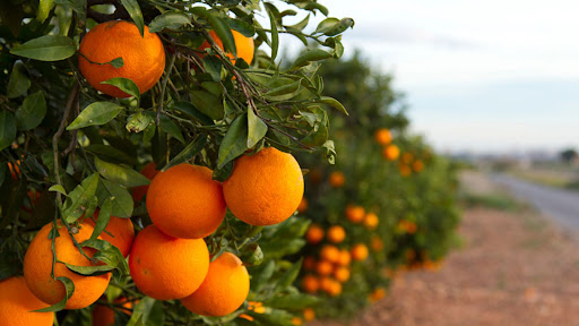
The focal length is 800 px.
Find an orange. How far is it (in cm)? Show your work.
Location: (68, 256)
Edges: (37, 233), (89, 305)
Size in pixels = √((89 - 37)² + (305 - 233)²) = 89 px
True size ≈ 8.0 cm
Distance from the camera = focal length · true size / size in pixels = 800 · 8.0 / 89 = 71.9 cm
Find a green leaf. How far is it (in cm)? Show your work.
Location: (46, 48)
Edges: (10, 51), (76, 46)
Size in pixels = √((76 - 10)² + (51 - 46)²) = 66 px
True size ≈ 6.1 cm
Distance from the camera = focal length · true size / size in pixels = 800 · 6.1 / 66 = 73.9 cm
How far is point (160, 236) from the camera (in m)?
0.775
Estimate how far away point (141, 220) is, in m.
0.835
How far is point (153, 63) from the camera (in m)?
0.745
